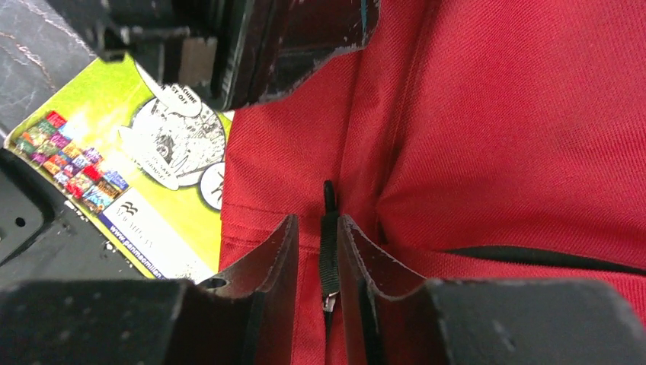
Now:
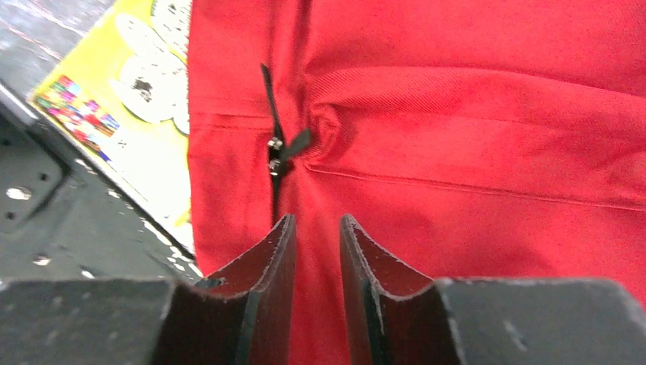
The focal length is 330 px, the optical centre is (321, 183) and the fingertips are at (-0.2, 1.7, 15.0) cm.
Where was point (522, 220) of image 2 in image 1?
out of view
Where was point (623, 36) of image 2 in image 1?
out of view
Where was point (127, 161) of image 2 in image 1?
[137, 232]
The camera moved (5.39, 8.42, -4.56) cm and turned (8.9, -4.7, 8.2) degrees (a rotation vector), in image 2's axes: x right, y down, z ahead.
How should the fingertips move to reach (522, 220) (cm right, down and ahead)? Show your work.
In image 1: out of view, so can't triangulate
Estimated depth ≈ 19.0 cm
Right of the camera = (x - centre x) × depth / focal length = (522 - 321) × 19.0 / 330 = 11.6 cm
Down from the camera = (y - centre y) × depth / focal length = (220 - 183) × 19.0 / 330 = 2.1 cm
Offset = (right, down, depth) - fingertips = (11.6, 2.1, 19.0) - (-0.2, 1.7, 15.0) = (11.8, 0.4, 4.0) cm
Between the fingers? no
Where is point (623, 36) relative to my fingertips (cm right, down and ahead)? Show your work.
In image 1: out of view, so can't triangulate
Estimated depth ≈ 18.3 cm
Right of the camera ≈ 16.9 cm
Down from the camera ≈ -8.2 cm
Offset = (right, down, depth) - fingertips = (16.9, -8.2, 18.3) - (-0.2, 1.7, 15.0) = (17.1, -9.9, 3.3) cm
Between the fingers? no
